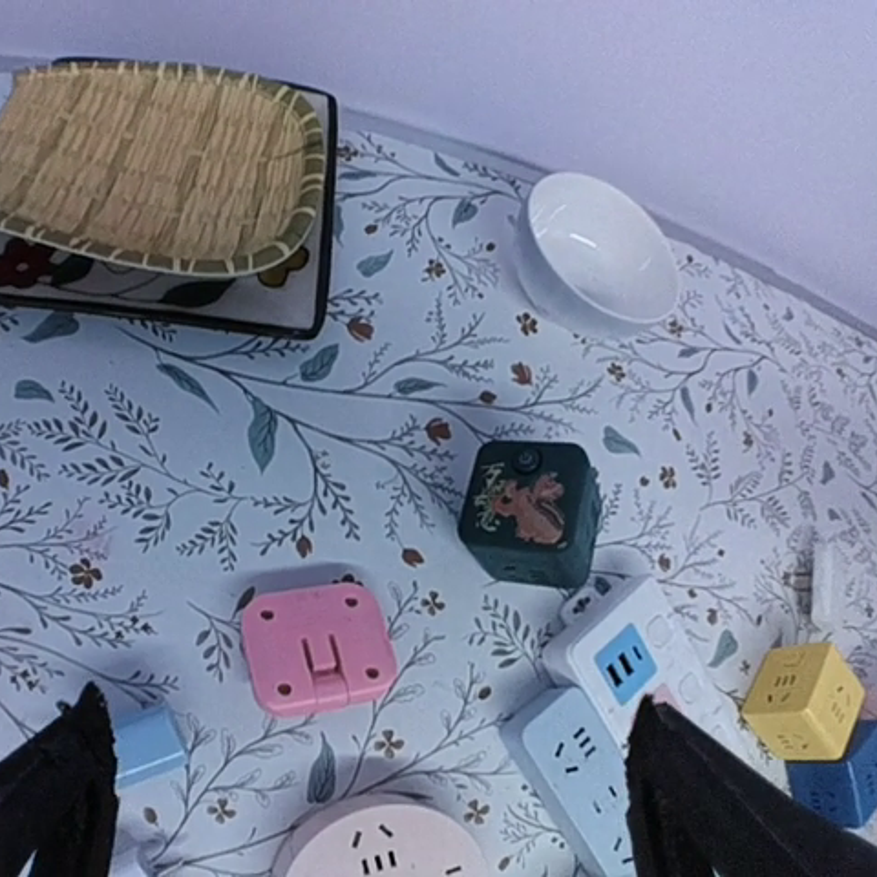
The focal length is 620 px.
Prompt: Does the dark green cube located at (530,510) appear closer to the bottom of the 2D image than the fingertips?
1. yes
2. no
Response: 2. no

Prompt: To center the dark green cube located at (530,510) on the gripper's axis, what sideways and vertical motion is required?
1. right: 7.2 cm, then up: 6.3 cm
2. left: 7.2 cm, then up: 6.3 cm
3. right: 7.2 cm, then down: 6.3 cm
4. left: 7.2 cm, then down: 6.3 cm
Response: 3. right: 7.2 cm, then down: 6.3 cm

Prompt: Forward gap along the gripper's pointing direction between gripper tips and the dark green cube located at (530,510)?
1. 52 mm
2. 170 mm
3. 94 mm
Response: 2. 170 mm

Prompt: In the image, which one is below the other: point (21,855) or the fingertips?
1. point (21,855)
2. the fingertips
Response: 1. point (21,855)

